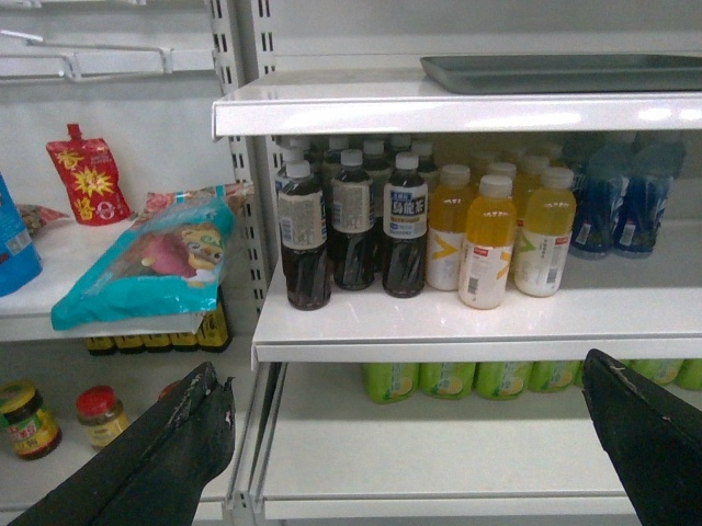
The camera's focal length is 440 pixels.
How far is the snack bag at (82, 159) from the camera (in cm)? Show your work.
Actual span ~ 17.6 cm
Endpoints: (68, 124), (109, 223)
Span in the image = sqrt((109 - 68)**2 + (223 - 124)**2) = 107 px
Depth = focal length * actual span / span in the image = 440 * 17.6 / 107 = 72.4 cm
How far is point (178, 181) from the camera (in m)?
0.836
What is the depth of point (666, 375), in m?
0.818
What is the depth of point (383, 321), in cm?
62.0
